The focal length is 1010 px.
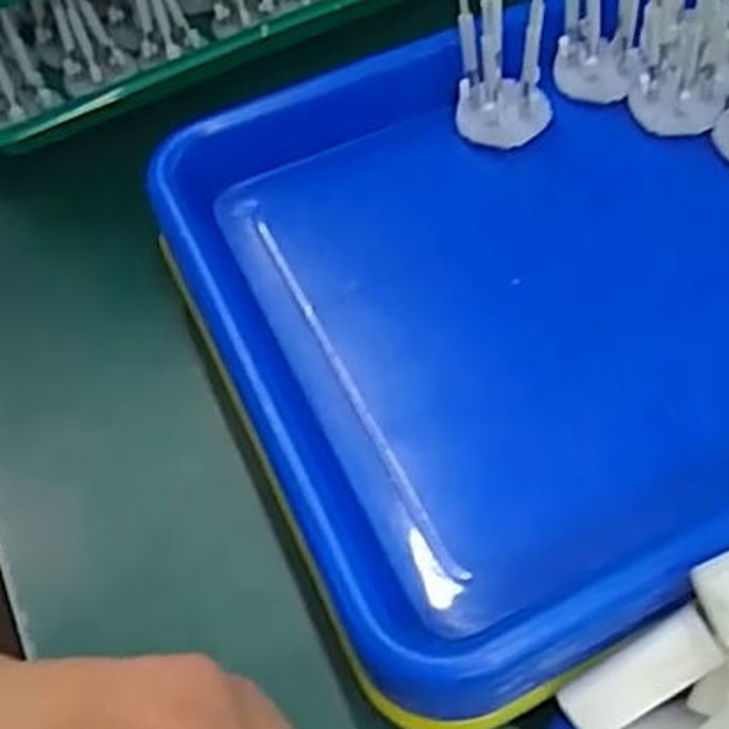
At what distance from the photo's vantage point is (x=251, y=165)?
1.368 ft

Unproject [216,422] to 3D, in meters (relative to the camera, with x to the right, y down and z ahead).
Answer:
(-0.100, 0.039, 0.694)

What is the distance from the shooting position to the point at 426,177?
412 millimetres

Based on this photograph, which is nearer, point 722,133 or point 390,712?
point 390,712

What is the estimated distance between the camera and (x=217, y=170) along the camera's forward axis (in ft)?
1.347

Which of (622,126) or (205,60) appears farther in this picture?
(205,60)

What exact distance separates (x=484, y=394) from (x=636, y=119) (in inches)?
5.77

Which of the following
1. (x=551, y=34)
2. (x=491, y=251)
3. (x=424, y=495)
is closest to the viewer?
(x=424, y=495)

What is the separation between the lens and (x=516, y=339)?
36.3 centimetres

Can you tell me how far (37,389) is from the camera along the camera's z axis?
0.681 metres

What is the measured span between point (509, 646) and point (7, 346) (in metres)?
0.480

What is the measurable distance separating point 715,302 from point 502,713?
0.162 m

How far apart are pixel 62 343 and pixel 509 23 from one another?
1.243 ft

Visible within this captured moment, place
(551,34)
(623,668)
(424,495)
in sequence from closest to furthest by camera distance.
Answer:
(623,668)
(424,495)
(551,34)

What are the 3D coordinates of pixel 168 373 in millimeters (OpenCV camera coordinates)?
(-130, 5, 683)

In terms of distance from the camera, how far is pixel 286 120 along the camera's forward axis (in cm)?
41.4

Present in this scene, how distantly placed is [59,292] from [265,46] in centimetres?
22.0

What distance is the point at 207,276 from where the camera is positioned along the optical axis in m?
0.364

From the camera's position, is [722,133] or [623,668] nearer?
[623,668]

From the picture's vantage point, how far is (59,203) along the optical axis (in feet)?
2.014

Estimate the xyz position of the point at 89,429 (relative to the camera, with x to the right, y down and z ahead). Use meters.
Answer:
(-0.186, 0.043, 0.700)

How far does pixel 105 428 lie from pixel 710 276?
459 mm

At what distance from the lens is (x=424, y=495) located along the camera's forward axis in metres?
0.327
